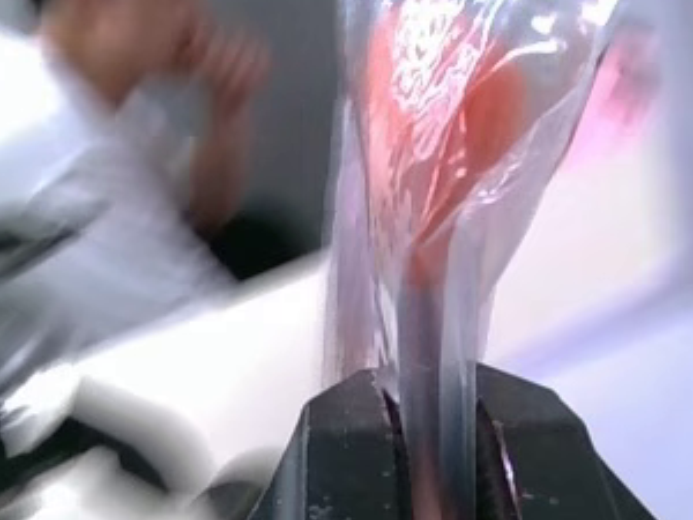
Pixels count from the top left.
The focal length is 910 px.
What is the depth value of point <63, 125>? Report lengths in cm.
91.1 cm.
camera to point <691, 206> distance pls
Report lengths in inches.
13.0 in or so.
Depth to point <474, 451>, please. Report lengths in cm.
Around 7.9 cm.
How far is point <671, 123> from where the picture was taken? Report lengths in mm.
Approximately 313 mm.
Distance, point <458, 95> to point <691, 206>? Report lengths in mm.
Just about 268 mm.
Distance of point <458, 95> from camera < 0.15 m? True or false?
true
